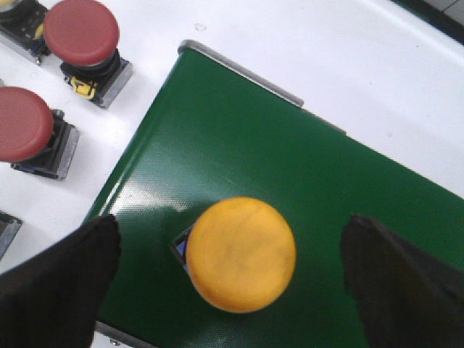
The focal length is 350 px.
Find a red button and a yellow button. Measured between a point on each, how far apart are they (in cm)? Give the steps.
Red button: pixel (26, 117), depth ≈ 17.7 cm
Yellow button: pixel (241, 244), depth ≈ 13.3 cm
Offset across the image ≈ 11.7 cm
Depth offset = 17.7 - 13.3 = 4.4 cm
Total distance = √(offset across the image² + depth offset²) = √(11.7² + 4.4²) = 12.5 cm
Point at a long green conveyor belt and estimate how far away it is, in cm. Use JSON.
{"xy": [216, 138], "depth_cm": 20.2}
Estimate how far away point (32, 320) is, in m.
0.068
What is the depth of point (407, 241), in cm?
8.9
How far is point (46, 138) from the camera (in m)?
0.180
